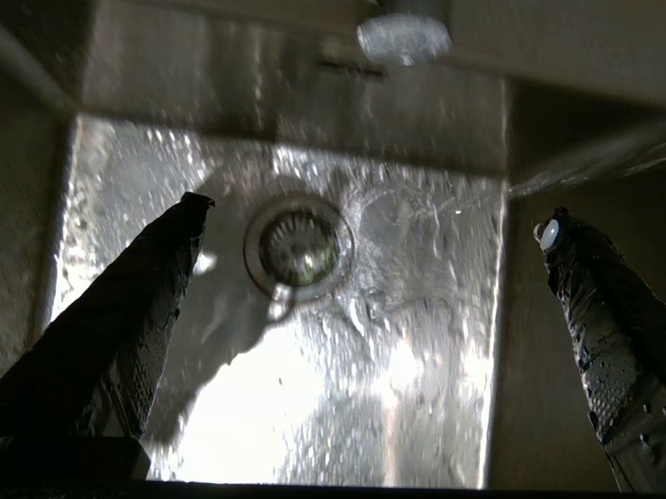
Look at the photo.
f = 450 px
From the camera, the surface at (x=431, y=111) is more distant than the surface at (x=403, y=75) by 55 millimeters.
Along the camera's viewing axis, the surface at (x=30, y=290) is 412 millimeters out.
The distance from the surface at (x=183, y=418) to the surface at (x=188, y=351) is 66 millimeters.
